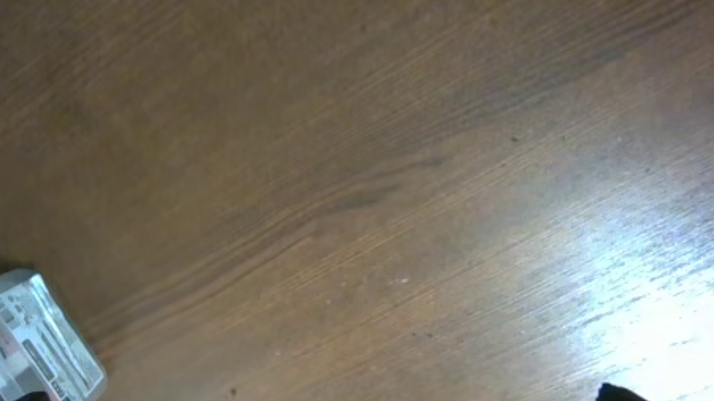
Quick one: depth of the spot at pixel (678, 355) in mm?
The spot at pixel (678, 355) appears at a camera distance of 378 millimeters.
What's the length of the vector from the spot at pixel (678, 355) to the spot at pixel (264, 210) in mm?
The Euclidean distance from the spot at pixel (678, 355) to the spot at pixel (264, 210) measures 310 millimeters.
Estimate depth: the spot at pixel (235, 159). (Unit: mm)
The image puts the spot at pixel (235, 159) at a depth of 349 millimeters.
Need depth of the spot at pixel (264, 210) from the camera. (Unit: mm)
From the lens, the spot at pixel (264, 210) is about 355 millimeters away.
